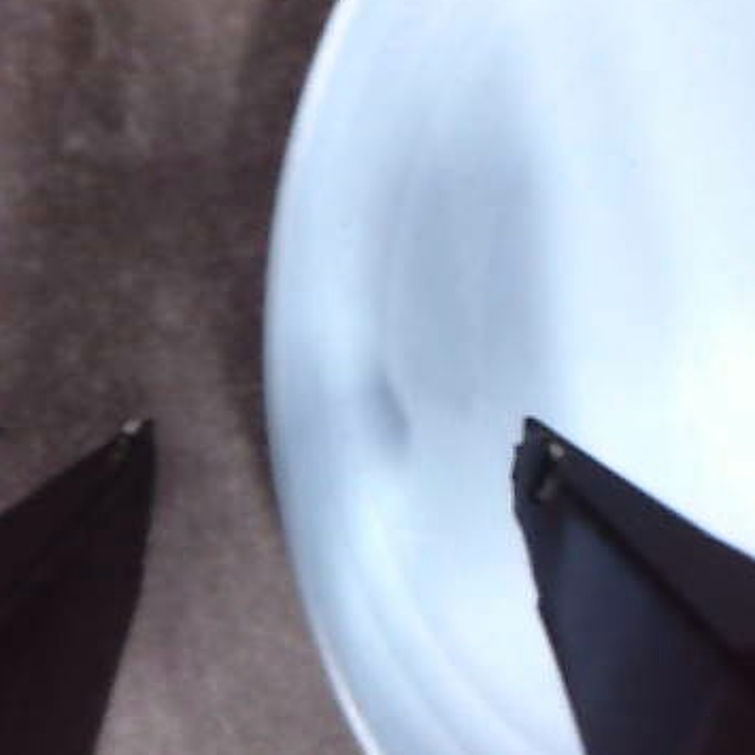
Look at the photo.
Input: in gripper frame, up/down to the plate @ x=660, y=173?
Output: Up by 0.029 metres
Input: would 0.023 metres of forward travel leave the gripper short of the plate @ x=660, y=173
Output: Yep
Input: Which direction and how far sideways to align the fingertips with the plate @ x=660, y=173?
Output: Right by 0.052 metres
